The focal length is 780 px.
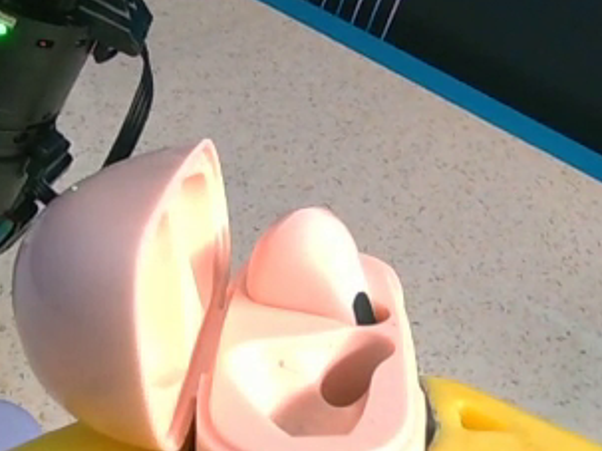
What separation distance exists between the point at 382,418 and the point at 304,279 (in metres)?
0.020

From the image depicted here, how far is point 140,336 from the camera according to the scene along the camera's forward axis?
0.061m

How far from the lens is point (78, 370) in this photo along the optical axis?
2.53 inches

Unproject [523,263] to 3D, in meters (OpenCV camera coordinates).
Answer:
(0.158, 0.026, 0.556)

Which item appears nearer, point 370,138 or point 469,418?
point 469,418

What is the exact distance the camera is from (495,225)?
58.3 centimetres

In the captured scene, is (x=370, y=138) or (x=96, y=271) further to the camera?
(x=370, y=138)

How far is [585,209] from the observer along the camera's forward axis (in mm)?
640

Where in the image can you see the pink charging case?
(306,434)

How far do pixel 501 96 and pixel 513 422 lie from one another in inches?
28.37

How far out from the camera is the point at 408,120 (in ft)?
2.179

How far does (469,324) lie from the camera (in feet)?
1.617

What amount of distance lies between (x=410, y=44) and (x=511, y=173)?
0.205 metres

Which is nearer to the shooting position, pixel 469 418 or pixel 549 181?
pixel 469 418

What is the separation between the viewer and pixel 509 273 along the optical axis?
21.39 inches

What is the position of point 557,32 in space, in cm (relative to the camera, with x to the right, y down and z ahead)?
(23.9, -18.0, 70.7)

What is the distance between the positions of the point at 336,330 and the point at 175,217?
0.064ft

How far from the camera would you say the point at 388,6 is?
0.771 meters
